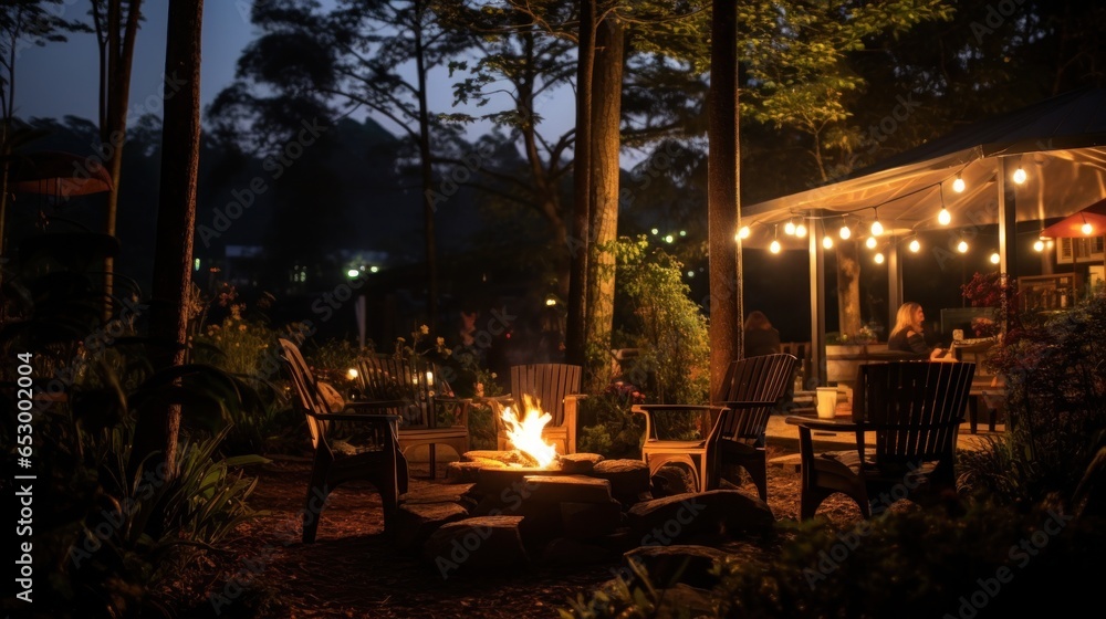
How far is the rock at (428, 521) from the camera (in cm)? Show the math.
Endpoints: (394, 542), (457, 502)
Actual span ≈ 37.4 cm
Apparent span = sqrt((457 - 394)^2 + (542 - 502)^2) = 75 px
Focal length ≈ 960 px
Depth = focal length * actual span / apparent span = 960 * 37.4 / 75 = 478.7 cm
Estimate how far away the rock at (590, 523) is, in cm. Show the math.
Endpoints: (560, 521), (621, 520)
Actual span ≈ 30.8 cm
Apparent span = sqrt((621 - 560)^2 + (521 - 520)^2) = 61 px
Depth = focal length * actual span / apparent span = 960 * 30.8 / 61 = 484.7 cm
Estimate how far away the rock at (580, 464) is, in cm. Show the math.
Endpoints: (558, 460), (602, 460)
Actual span ≈ 25.1 cm
Apparent span = 602 - 558 = 44 px
Depth = focal length * actual span / apparent span = 960 * 25.1 / 44 = 547.6 cm
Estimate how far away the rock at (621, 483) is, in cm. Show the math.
Endpoints: (591, 474), (650, 474)
Actual span ≈ 33.2 cm
Apparent span = 650 - 591 = 59 px
Depth = focal length * actual span / apparent span = 960 * 33.2 / 59 = 540.2 cm
